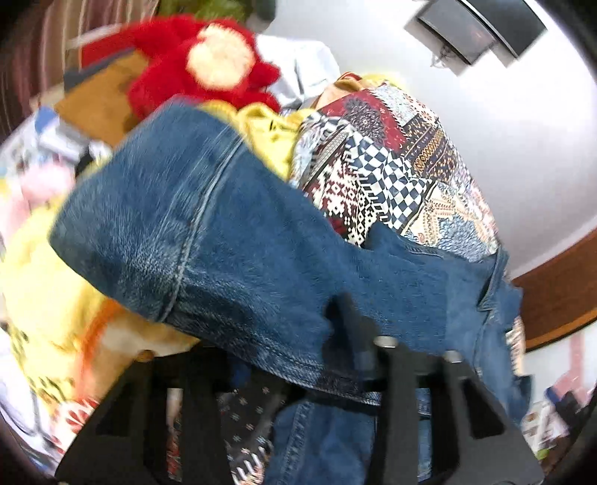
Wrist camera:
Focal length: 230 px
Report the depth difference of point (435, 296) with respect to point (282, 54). -303 mm
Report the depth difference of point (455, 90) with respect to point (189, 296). 831 mm
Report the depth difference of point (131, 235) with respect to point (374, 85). -398 mm
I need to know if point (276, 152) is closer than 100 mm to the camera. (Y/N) N
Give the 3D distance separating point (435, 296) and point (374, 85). 521 mm
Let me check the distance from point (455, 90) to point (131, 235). 1558 mm
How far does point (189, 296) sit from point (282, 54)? 709 mm
